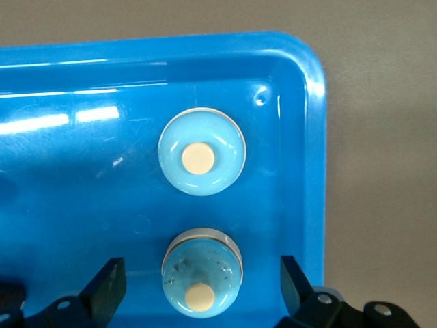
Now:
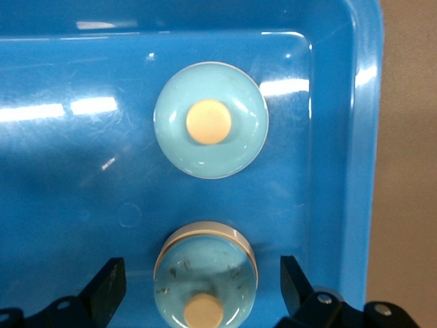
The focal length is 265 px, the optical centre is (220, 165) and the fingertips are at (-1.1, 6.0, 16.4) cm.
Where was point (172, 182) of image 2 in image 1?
[174, 197]
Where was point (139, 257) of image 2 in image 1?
[150, 256]
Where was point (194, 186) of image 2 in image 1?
[191, 200]
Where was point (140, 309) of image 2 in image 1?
[152, 298]
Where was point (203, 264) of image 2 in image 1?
[199, 261]
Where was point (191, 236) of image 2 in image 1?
[189, 240]
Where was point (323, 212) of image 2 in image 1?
[289, 219]
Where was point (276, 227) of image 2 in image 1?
[256, 230]
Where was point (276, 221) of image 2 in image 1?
[255, 226]
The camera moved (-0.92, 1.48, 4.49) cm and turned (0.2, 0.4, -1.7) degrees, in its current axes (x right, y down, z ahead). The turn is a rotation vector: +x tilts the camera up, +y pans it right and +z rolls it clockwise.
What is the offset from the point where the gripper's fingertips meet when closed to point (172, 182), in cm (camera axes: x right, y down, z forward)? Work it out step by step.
Match in image 1: (174, 197)
Lens distortion: small
Without the rotation = (174, 197) rotated by (-0.2, -0.4, 1.7) degrees = (171, 197)
Disparity in y = 197 − 182 = 15 px
Pixels from centre = 197 − 165 = 32 px
Depth = (focal length × move down − pixels from centre × move ahead) ÷ disparity = (265 × 1.48 − 32 × 4.49) ÷ 15 = (392.2 − 143.68) ÷ 15 = 248.52 ÷ 15 = 16.6 cm
Right of the camera = (x − centre x) × depth ÷ focal length = (172 − 220) × 16.6 ÷ 265 = -3.0 cm
Down from the camera = (y − centre y) × depth ÷ focal length = (182 − 165) × 16.6 ÷ 265 = 1.1 cm
From the fingertips = (right, down, depth) − fingertips = (-3.0, 1.1, 16.6) − (-1.1, 6.0, 16.4) = (-1.9, -4.9, 0.2) cm
Would closing now pinch that exact spot? no
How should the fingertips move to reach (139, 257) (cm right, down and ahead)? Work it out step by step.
Match in image 1: (150, 256)
Lens distortion: small
Without the rotation = (150, 256) rotated by (-0.2, -0.4, 1.7) degrees = (145, 255)
Disparity in x = 145 − 139 = 6 px, too small to triangulate
Depth ≈ 17.1 cm
Right of the camera = (x − centre x) × depth ÷ focal length = (139 − 220) × 17.1 ÷ 265 = -5.2 cm
Down from the camera = (y − centre y) × depth ÷ focal length = (257 − 165) × 17.1 ÷ 265 = 5.9 cm
From the fingertips = (right, down, depth) − fingertips = (-5.2, 5.9, 17.1) − (-1.1, 6.0, 16.4) = (-4.1, -0.1, 0.7) cm
Would closing now pinch that exact spot? maybe
